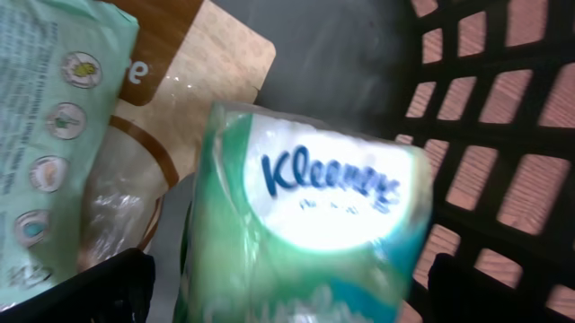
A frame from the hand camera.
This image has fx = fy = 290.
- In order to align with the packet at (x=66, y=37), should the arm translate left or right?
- Left
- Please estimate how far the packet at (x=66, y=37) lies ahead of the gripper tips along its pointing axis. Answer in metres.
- 0.041 metres
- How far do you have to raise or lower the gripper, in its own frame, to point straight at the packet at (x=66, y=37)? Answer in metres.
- 0.067 metres up
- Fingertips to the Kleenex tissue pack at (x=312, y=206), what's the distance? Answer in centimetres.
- 4.6 centimetres
